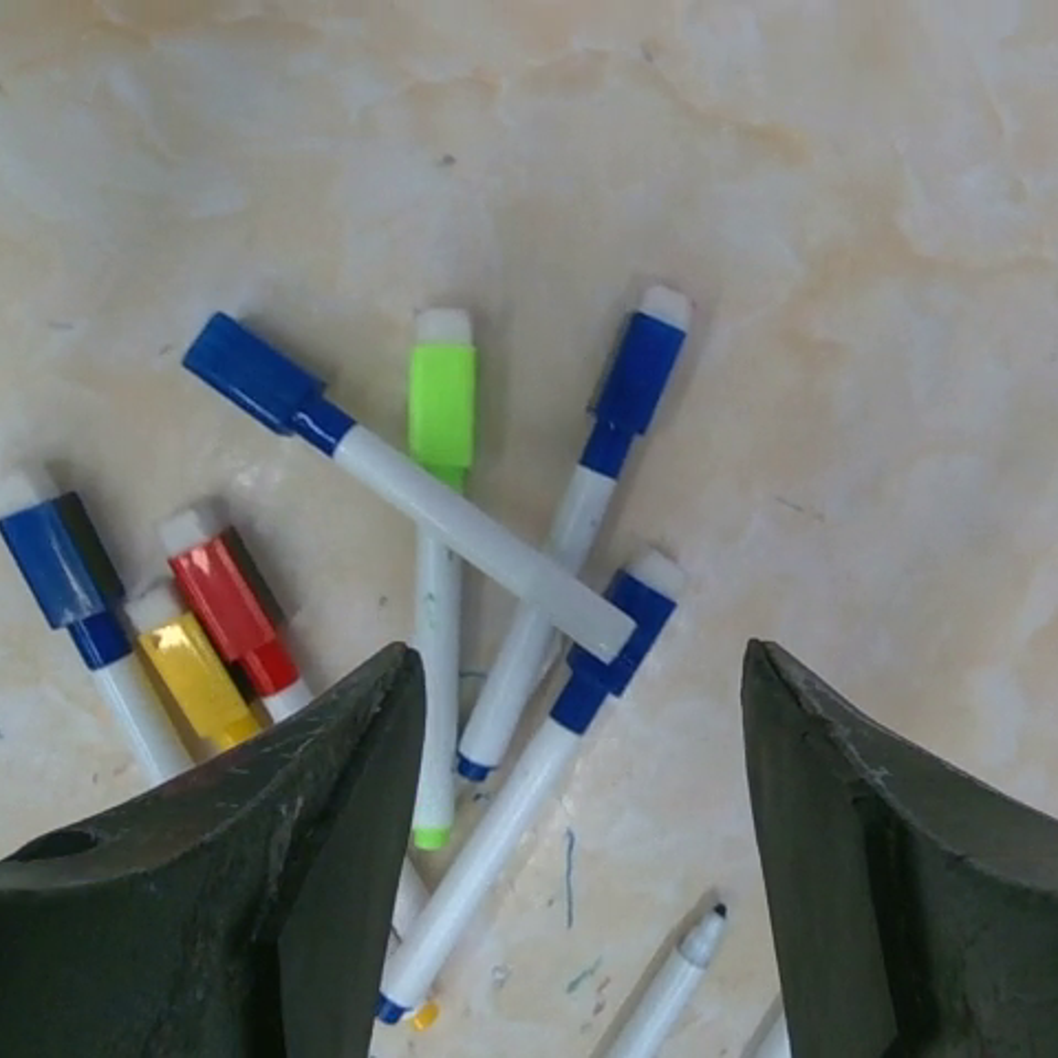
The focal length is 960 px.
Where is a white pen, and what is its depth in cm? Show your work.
Pixel: (274, 391)
Opposite edges: (199, 337), (627, 637)
Size in pixels = sqrt((627 - 199)^2 + (637 - 337)^2) = 523 px
True size ≈ 9.8 cm
Distance from the camera = focal length * true size / size in pixels = 960 * 9.8 / 523 = 18.0 cm
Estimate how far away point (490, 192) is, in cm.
19.2
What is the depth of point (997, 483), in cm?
22.1
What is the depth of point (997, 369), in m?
0.22
